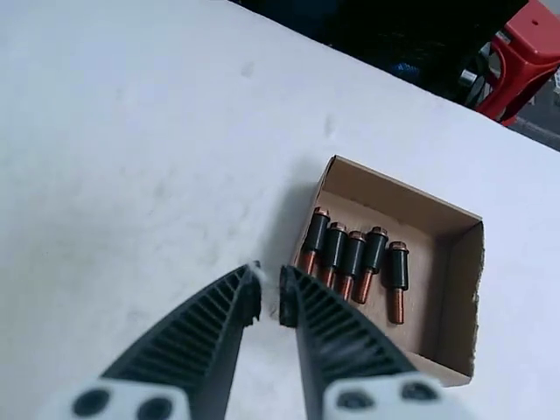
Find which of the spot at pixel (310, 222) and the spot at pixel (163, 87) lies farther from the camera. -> spot at pixel (163, 87)
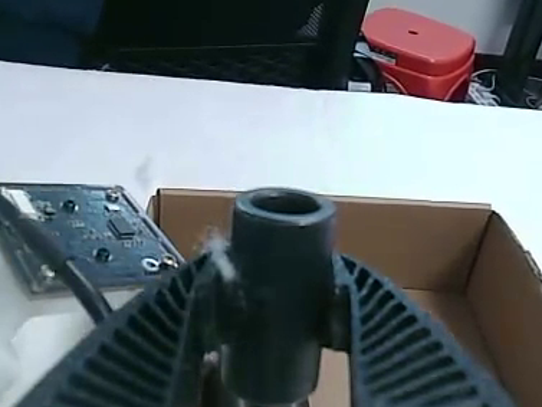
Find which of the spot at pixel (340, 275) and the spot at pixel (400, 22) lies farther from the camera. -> spot at pixel (400, 22)
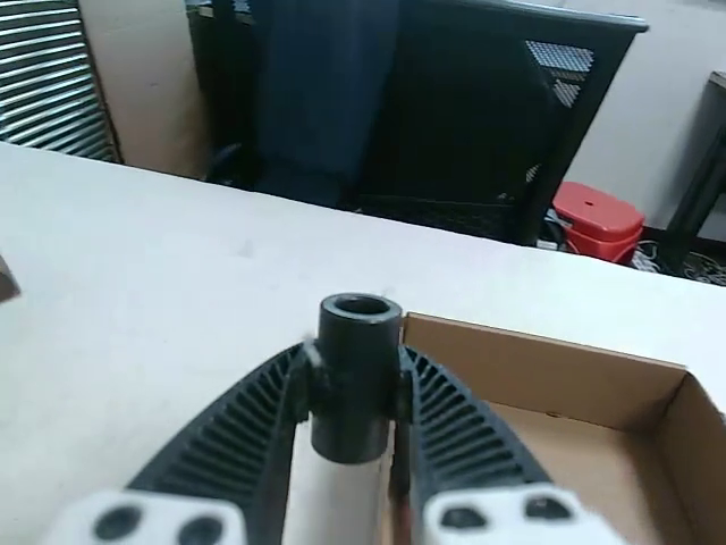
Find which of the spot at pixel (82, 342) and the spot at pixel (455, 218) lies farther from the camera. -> spot at pixel (455, 218)
